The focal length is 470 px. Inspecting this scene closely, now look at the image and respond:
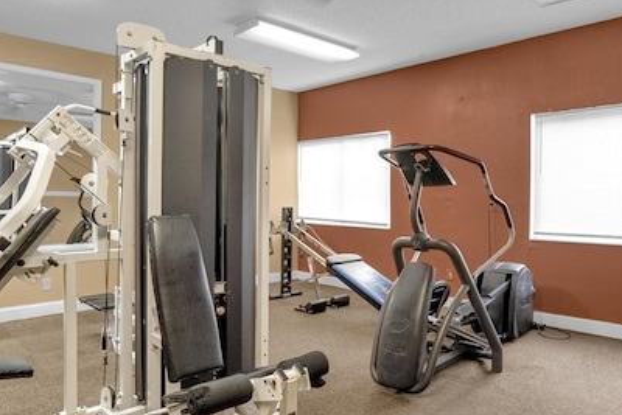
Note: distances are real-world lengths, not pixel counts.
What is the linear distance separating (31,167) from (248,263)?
1.17 meters

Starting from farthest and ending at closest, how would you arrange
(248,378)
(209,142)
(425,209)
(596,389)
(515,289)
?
(425,209)
(515,289)
(596,389)
(209,142)
(248,378)

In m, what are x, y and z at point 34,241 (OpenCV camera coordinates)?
(-1.21, 0.15, 2.27)

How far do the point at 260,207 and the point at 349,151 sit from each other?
12.7ft

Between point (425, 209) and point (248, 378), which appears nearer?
point (248, 378)

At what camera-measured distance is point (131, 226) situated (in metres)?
2.38

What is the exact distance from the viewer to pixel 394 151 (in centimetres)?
285

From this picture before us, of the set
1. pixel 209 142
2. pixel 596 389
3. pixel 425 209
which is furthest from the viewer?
pixel 425 209

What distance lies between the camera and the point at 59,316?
483cm

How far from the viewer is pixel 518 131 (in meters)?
4.20

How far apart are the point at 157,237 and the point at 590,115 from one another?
12.0 ft

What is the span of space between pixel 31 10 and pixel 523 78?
4154 mm

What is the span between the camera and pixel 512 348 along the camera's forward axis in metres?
3.46

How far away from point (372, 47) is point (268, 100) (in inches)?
101

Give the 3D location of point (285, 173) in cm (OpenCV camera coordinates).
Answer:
(-33, -48, 666)

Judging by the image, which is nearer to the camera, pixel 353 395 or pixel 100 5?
pixel 353 395

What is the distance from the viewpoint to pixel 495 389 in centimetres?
275

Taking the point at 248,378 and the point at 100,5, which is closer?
the point at 248,378

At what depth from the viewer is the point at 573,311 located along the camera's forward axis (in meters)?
3.84

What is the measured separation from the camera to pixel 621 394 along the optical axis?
2585 millimetres

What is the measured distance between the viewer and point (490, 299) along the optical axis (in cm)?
352

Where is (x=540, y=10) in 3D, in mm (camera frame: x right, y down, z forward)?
(1790, -1543, 3439)

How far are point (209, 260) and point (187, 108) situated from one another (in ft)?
2.31
